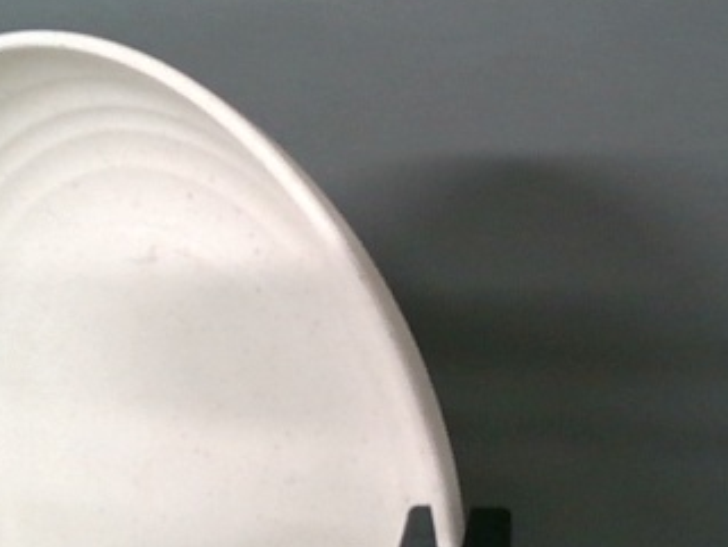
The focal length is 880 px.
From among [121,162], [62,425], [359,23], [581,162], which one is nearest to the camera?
[121,162]

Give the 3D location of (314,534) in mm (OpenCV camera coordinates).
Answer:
(-10, 56, 194)

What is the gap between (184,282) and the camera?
20.4 cm

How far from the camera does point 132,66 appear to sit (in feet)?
0.584

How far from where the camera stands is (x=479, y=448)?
0.290 metres

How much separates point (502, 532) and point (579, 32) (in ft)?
0.518

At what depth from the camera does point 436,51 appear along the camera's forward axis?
272 millimetres

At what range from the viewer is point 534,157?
26.4cm

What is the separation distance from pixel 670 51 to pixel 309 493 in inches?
6.07

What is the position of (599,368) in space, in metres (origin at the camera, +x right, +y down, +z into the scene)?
(0.073, 0.030, 0.266)

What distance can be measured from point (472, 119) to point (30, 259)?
13.0cm

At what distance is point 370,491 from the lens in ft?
0.600

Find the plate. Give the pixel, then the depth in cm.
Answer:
(109, 398), 22.3 cm

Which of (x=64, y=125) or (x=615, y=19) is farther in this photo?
(x=615, y=19)

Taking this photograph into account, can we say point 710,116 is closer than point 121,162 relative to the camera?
No

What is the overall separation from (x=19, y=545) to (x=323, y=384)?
105 mm

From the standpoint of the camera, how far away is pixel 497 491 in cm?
29.0

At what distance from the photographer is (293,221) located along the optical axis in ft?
0.585
